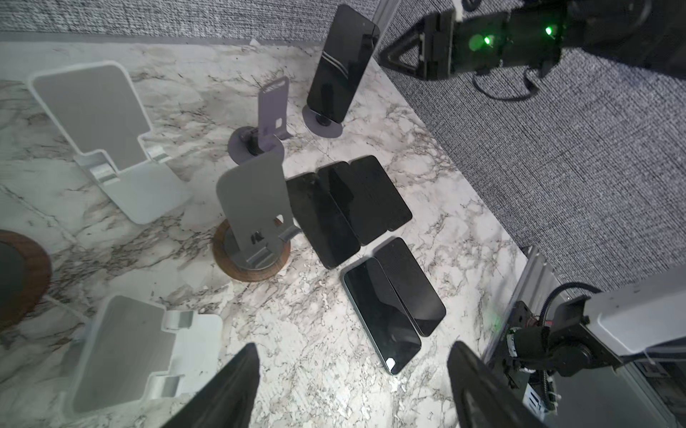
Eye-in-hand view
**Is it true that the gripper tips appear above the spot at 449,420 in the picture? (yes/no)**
Yes.

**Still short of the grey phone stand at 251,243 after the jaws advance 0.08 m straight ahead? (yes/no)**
Yes.

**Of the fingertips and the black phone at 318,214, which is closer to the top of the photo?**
The black phone at 318,214.

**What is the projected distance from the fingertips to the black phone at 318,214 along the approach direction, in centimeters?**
27.7 cm.

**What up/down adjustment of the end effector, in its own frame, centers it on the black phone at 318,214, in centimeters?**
Down 7.4 cm.

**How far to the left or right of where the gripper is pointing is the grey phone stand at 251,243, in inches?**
Left 4.0 in.

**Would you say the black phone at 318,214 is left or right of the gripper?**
Left.

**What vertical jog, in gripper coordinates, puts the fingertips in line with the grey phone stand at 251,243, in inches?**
Down 1.7 in.

